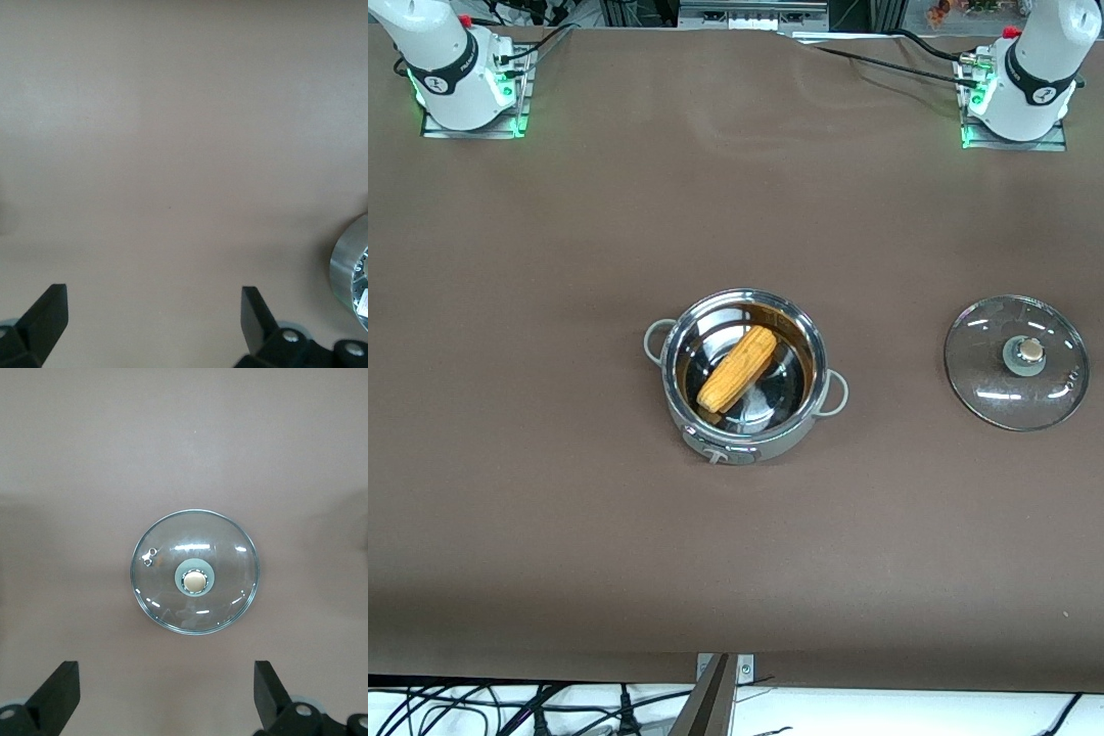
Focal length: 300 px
- From the camera's point of view, is the spot at pixel [50, 253] more than 90 centimetres away?
- no
- Camera-to-spot at pixel [353, 61] range? Round it.
- The spot at pixel [353, 61] appears at a camera distance of 52 centimetres.
- How far is the spot at pixel [7, 78] from where the picture was taken? Round it.
- The spot at pixel [7, 78] lies at roughly 52 centimetres from the camera.
- How far off is the spot at pixel [261, 50] from whoever took this picture? Round it.
- The camera sees the spot at pixel [261, 50] at a depth of 52 centimetres.
